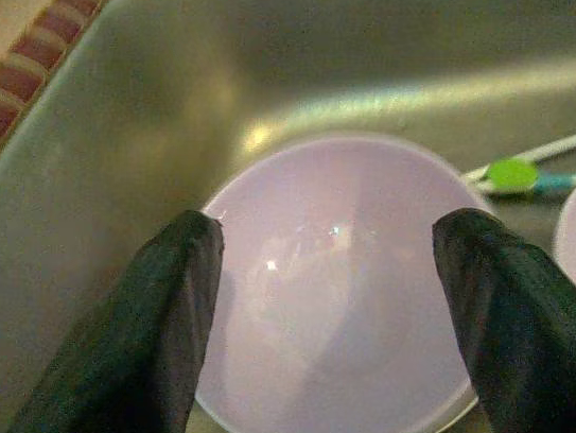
Which is further off, the spot at pixel (197, 362) or the spot at pixel (94, 34)?
Answer:
The spot at pixel (94, 34)
Which is further off, the spot at pixel (6, 258) or the lilac bowl at (338, 287)?
Answer:
The lilac bowl at (338, 287)
Which is further off, the spot at pixel (494, 365) or the spot at pixel (77, 99)?
Answer:
The spot at pixel (77, 99)
Which is further off, the spot at pixel (463, 212) or the spot at pixel (377, 331)?
Answer:
The spot at pixel (377, 331)
Please estimate how far the lilac bowl at (338, 287) lies from the spot at pixel (494, 365).
Answer:
5.0 inches
Now find how far the spot at pixel (377, 331) is from the spot at pixel (94, 34).
Answer:
7.4 inches
